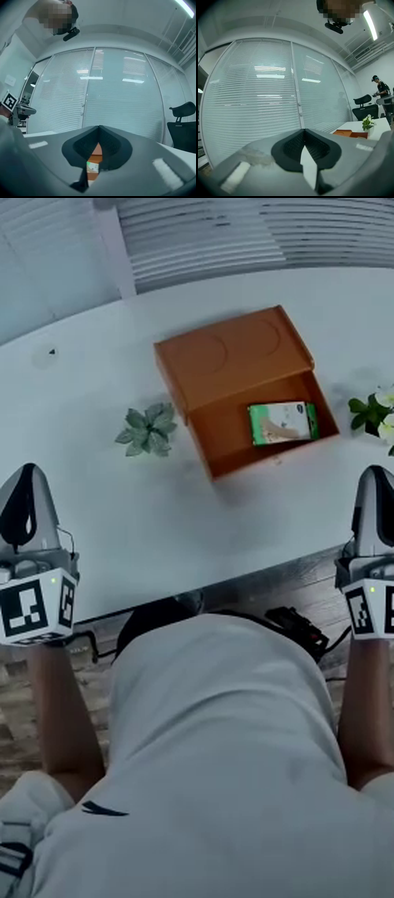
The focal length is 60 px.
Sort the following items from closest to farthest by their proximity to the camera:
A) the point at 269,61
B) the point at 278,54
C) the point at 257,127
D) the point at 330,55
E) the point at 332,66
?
1. the point at 257,127
2. the point at 269,61
3. the point at 278,54
4. the point at 332,66
5. the point at 330,55

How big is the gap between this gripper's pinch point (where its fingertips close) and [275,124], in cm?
41.3

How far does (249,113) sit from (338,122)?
1023 millimetres

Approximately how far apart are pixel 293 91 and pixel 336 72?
112.6 cm

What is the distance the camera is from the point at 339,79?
3.185 feet

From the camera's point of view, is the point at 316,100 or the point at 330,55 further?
the point at 330,55

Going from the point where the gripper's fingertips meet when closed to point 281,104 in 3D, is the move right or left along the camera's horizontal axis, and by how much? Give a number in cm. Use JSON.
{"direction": "left", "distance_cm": 14.5}

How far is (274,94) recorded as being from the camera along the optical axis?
0.511m

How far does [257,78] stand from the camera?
1.639 feet

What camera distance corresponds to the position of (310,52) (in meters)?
0.927

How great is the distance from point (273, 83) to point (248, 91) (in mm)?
249

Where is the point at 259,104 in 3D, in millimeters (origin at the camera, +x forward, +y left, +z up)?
(447, 311, -49)

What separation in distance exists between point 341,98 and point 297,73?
826mm

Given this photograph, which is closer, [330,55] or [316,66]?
[316,66]

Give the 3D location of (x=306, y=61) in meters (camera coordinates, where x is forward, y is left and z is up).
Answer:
(0.788, -0.153, 0.563)

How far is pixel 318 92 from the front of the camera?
67.6 cm

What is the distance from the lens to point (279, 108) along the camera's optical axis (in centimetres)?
48.9

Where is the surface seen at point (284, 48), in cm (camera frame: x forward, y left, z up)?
(75.3, 19.4, 77.8)

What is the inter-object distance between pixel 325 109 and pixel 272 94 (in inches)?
23.51

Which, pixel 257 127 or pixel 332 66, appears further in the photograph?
pixel 332 66

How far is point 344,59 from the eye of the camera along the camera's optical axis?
188.6 centimetres

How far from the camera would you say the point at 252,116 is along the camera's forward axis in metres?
0.401

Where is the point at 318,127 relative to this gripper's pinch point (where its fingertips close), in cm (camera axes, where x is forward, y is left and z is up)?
(43.2, -21.7, -25.8)

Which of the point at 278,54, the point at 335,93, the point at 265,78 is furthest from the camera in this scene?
the point at 335,93

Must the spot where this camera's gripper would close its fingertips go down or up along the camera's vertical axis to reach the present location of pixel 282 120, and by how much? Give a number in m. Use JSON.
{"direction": "down", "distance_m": 0.134}

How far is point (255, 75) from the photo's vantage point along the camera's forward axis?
1.643 feet

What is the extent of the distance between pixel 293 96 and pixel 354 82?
7.788 feet
